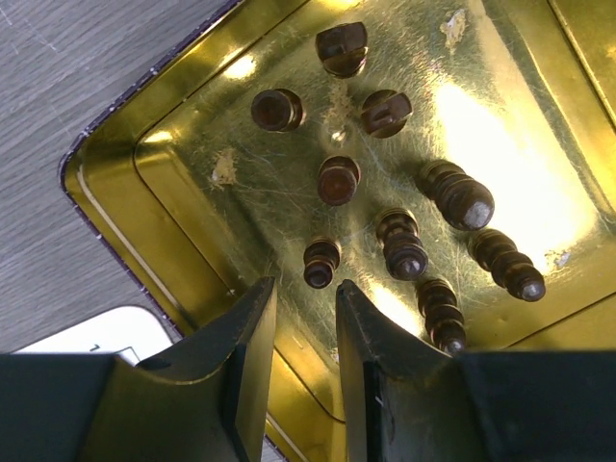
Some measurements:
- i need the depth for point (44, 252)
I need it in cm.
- About 20.2 centimeters
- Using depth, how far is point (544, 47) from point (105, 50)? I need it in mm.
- About 173 millimeters
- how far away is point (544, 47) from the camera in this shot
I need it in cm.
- About 15.3 centimeters
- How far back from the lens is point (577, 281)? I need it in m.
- About 0.176 meters
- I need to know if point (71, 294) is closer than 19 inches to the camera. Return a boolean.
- True
